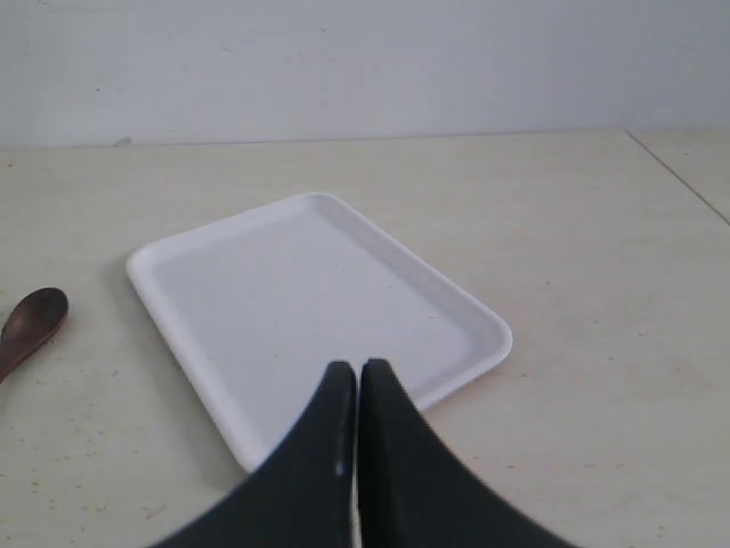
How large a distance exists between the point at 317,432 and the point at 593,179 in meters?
0.554

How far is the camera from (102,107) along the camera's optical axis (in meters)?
0.619

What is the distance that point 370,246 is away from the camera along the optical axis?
473 mm

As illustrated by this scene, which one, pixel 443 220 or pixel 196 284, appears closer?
pixel 196 284

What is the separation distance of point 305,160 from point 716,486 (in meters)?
0.462

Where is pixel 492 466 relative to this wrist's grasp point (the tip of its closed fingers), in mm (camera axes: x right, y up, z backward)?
(71, -86, -189)

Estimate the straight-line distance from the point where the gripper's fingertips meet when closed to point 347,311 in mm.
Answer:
290

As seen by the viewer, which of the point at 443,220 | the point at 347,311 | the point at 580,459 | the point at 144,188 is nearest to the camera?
the point at 580,459

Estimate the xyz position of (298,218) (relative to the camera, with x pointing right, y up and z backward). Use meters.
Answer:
(-0.059, 0.028, -0.514)

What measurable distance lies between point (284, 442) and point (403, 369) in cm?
28.6

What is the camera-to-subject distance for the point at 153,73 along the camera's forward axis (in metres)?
0.599

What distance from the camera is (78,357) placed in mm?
377

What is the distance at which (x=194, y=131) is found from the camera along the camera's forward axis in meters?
0.643

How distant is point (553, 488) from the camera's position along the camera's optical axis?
29.9cm

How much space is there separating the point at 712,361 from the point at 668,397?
0.051 metres

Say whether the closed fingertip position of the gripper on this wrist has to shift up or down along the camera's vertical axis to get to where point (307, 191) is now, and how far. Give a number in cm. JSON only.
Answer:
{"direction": "up", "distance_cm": 9.0}

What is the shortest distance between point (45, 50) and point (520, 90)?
50.7cm

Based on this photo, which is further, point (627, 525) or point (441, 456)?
point (627, 525)

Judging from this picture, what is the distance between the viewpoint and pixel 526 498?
294mm

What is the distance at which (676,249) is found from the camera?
0.475 metres

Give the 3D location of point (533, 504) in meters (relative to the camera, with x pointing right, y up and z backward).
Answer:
(0.088, -0.131, -0.292)

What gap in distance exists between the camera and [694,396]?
348 mm

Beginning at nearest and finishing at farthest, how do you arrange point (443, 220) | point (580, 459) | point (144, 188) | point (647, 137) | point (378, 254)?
point (580, 459) → point (378, 254) → point (443, 220) → point (144, 188) → point (647, 137)

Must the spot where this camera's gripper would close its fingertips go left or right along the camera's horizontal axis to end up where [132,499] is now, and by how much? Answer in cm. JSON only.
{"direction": "left", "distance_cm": 11.8}

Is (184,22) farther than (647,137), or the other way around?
(647,137)

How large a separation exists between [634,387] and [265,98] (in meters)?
0.463

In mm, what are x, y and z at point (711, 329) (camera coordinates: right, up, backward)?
(244, -56, -397)
